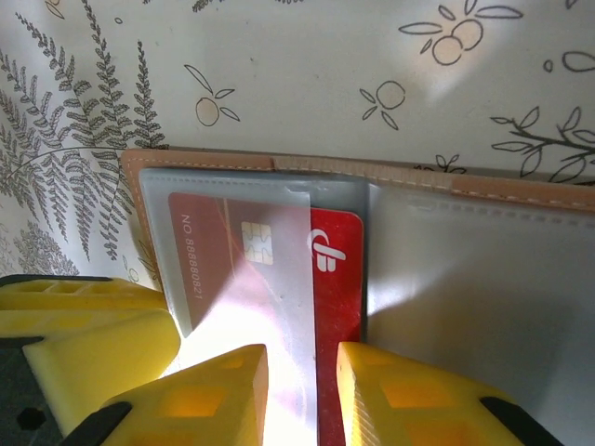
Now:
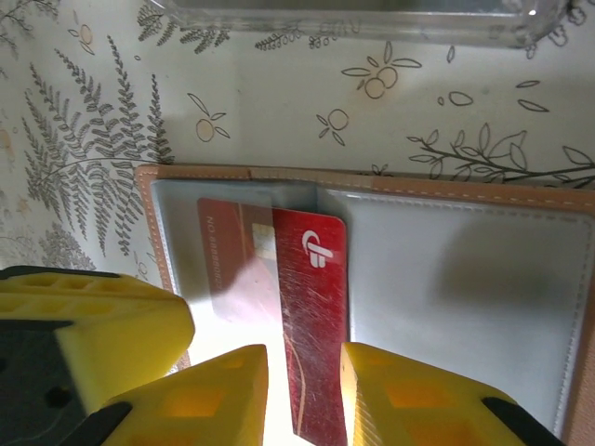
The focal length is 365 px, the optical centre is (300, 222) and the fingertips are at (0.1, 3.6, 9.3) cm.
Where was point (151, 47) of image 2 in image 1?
[135, 6]
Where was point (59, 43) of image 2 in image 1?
[21, 5]
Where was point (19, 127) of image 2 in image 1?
out of view
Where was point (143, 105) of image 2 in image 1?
[128, 81]
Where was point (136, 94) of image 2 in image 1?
[118, 67]
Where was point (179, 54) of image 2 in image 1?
[172, 13]
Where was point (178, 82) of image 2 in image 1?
[172, 50]
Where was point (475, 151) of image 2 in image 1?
[593, 136]
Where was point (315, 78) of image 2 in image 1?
[360, 38]
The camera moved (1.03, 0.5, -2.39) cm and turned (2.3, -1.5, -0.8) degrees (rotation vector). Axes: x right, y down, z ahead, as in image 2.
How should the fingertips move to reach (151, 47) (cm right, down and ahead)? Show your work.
Same point in image 1: (135, 6)
Lens distortion: small
With the camera's turn undone = (135, 6) rotated by (-2.3, 1.5, 0.8) degrees = (153, 25)
Shift in y = 25 - 47 = -22 px
Pixels from centre = 25 - 222 = -197 px
Depth = (focal length × move down - pixels from centre × move ahead) / shift = (365 × 0.5 - (-197) × (-2.39)) / (-22) = (182.5 - 470.83) / (-22) = -288.33 / (-22) = 13.1 cm
Right of the camera = (x - centre x) × depth / focal length = (151 - 300) × 13.1 / 365 = -5.3 cm
Down from the camera = (y - centre y) × depth / focal length = (47 - 222) × 13.1 / 365 = -6.3 cm
Offset = (right, down, depth) - fingertips = (-5.3, -6.3, 13.1) - (0.1, 3.6, 9.3) = (-5.4, -9.9, 3.8) cm
Is that point where the fingertips would close? no
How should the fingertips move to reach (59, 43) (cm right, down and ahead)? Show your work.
Same point in image 1: (21, 5)
Lens distortion: small
With the camera's turn undone = (21, 5) rotated by (-2.3, 1.5, 0.8) degrees = (45, 25)
Shift in y = 25 - 43 = -18 px
Pixels from centre = 25 - 222 = -197 px
Depth = (focal length × move down - pixels from centre × move ahead) / shift = (365 × 0.5 - (-197) × (-2.39)) / (-18) = (182.5 - 470.83) / (-18) = -288.33 / (-18) = 16.0 cm
Right of the camera ≈ -10.7 cm
Down from the camera ≈ -8.0 cm
Offset = (right, down, depth) - fingertips = (-10.7, -8.0, 16.0) - (0.1, 3.6, 9.3) = (-10.8, -11.6, 6.7) cm
Is that point where the fingertips would close? no
